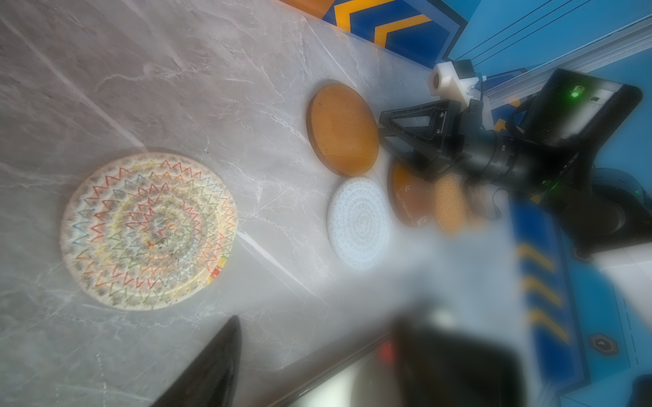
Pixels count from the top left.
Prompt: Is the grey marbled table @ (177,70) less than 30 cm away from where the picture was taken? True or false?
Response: true

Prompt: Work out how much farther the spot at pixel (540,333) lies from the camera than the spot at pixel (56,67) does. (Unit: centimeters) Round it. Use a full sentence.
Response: From the viewpoint, the spot at pixel (540,333) is farther than the spot at pixel (56,67) by approximately 46 cm.

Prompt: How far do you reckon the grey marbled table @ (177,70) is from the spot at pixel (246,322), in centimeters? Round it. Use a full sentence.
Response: The distance separating the grey marbled table @ (177,70) and the spot at pixel (246,322) is roughly 21 cm.

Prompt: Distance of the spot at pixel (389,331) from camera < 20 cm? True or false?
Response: false

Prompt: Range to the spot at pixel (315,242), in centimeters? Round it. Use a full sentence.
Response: Along the camera's viewing axis, the spot at pixel (315,242) is 25 cm out.

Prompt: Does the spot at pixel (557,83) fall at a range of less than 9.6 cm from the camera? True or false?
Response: false

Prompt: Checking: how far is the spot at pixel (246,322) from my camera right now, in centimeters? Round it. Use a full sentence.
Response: The range from the camera to the spot at pixel (246,322) is 20 cm.

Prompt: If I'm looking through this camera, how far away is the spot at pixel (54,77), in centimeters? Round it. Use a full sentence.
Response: Along the camera's viewing axis, the spot at pixel (54,77) is 15 cm out.

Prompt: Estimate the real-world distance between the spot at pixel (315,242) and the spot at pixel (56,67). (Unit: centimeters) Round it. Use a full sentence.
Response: The distance separating the spot at pixel (315,242) and the spot at pixel (56,67) is roughly 23 cm.

